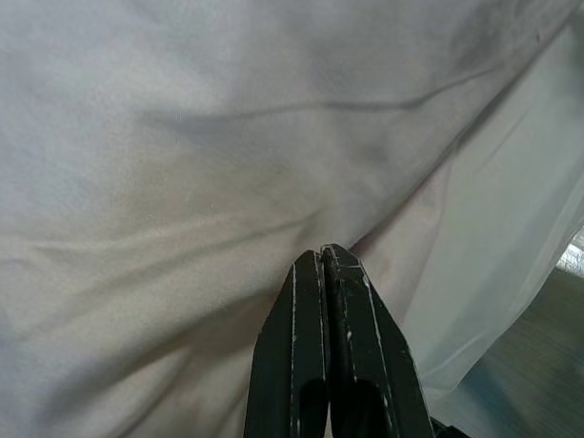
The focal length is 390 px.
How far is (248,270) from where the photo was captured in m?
0.094

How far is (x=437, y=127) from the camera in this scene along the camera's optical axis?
0.146 meters

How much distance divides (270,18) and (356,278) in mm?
60

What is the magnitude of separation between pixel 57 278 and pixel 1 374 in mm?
21

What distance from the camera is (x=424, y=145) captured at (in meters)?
0.143

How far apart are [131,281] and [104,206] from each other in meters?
0.017

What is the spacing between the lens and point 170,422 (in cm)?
8.9

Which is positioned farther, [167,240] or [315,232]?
[315,232]

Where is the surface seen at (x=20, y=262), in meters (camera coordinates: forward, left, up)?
(0.078, 0.057, -0.009)

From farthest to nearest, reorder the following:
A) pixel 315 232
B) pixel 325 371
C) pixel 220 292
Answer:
pixel 315 232, pixel 220 292, pixel 325 371

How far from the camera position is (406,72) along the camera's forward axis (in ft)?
0.381

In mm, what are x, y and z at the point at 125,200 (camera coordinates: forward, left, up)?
(80, 35, 4)

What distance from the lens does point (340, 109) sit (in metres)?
0.104

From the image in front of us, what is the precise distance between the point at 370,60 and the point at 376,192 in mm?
44

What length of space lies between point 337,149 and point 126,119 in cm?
5.6

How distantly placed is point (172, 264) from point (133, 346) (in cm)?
1.9

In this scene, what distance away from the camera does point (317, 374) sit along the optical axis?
2.58 inches

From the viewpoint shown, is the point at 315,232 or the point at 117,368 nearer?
the point at 117,368

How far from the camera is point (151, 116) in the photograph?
0.079 meters

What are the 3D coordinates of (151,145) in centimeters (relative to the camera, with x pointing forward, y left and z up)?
(8.0, 3.0, 1.6)

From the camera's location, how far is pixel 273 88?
8.9 centimetres

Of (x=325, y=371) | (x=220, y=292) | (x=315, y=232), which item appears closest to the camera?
(x=325, y=371)
